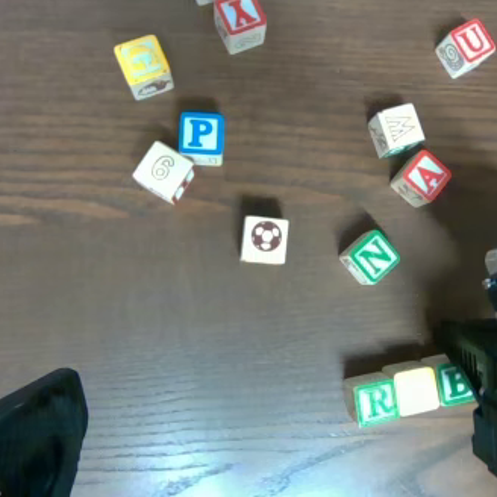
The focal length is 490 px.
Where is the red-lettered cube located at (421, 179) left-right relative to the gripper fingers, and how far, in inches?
3.0 inches right
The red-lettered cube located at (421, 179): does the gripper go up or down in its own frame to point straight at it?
Down
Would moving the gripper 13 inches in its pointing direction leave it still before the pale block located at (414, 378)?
No
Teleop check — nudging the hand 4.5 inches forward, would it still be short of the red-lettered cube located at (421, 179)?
Yes
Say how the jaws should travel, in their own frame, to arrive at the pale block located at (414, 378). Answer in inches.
2.7 inches right, 6.9 inches down and 7.6 inches forward
